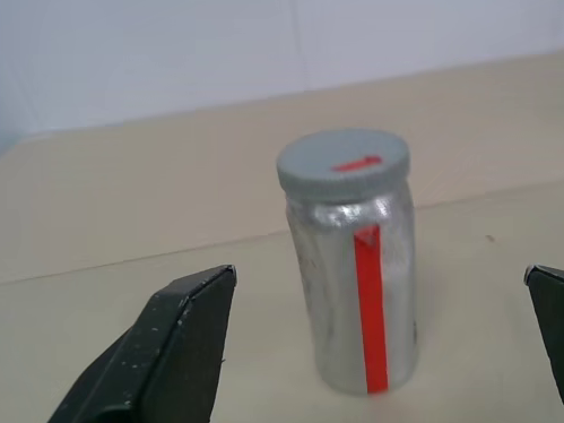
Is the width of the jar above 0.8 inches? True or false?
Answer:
true
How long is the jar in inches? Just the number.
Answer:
4.5
